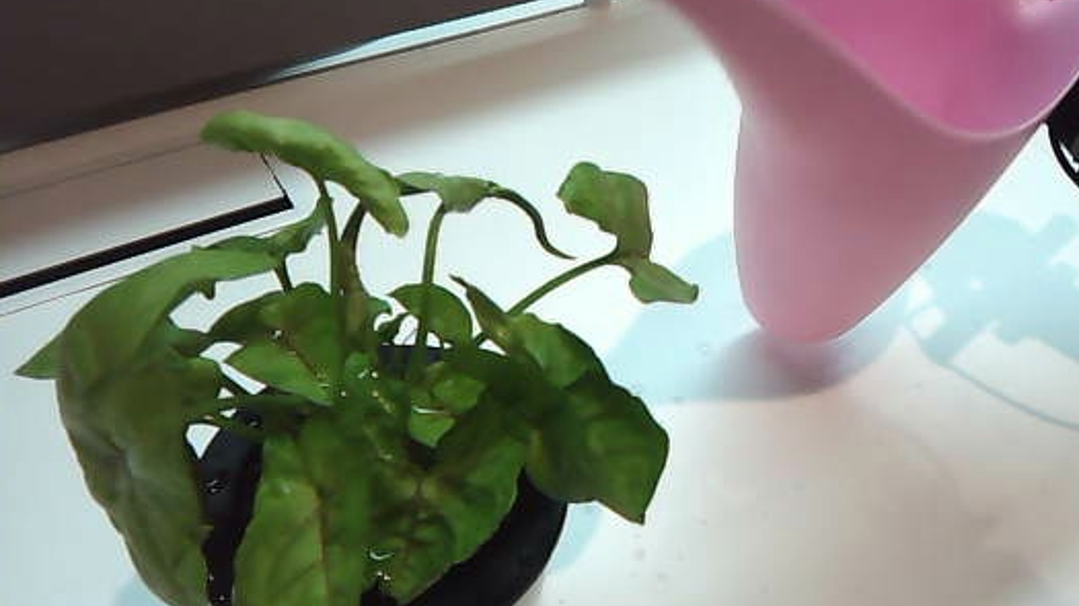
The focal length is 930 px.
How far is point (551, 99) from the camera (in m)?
0.727
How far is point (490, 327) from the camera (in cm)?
29.0
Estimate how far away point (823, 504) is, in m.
0.504
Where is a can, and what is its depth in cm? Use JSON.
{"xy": [888, 122], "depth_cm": 37.0}
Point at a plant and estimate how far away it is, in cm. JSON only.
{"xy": [377, 450], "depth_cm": 25.7}
